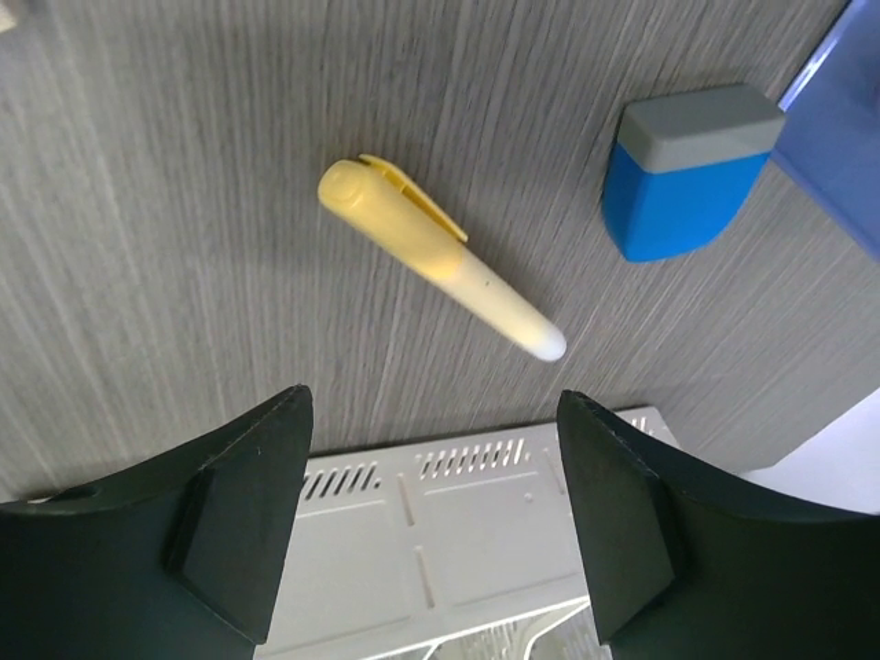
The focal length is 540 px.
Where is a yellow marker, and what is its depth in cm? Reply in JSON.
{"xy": [365, 191], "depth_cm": 13.4}
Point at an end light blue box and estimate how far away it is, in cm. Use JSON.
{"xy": [692, 151], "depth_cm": 15.0}
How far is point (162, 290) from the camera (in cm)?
16.2
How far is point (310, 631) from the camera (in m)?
0.208
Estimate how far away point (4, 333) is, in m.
0.158
